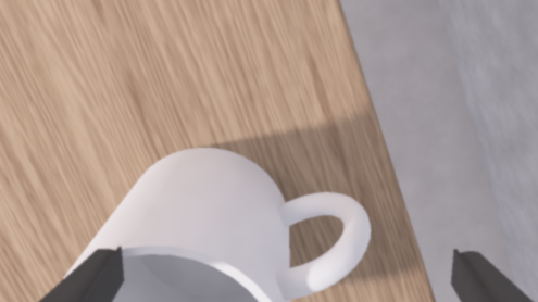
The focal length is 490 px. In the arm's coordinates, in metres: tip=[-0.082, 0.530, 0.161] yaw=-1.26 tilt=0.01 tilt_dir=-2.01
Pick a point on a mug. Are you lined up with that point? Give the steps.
Mug: pixel (223, 234)
Spot straight below the gripper: (285, 158)
Error right in the image ≈ -0.021 m
Error up in the image ≈ 0.000 m
Image right, in the arm's axes = (cos(yaw), sin(yaw)) = (cos(-1.26), sin(-1.26)) = (0.306, -0.952)
Image up, in the arm's axes = (-sin(yaw), cos(yaw)) = (0.952, 0.306)
Move = error right × image right + error up × image up = -0.021 × (0.306, -0.952) + 0.000 × (0.952, 0.306) = (-0.006, 0.020) m
Goal = tip + move = (-0.082, 0.530) + (-0.006, 0.020) = (-0.088, 0.550) m
Length of the move = √((-0.006)² + 0.020²) = 0.021 m
Lined up (within 0.02 m)? 0.021 ≥ 0.02, so no
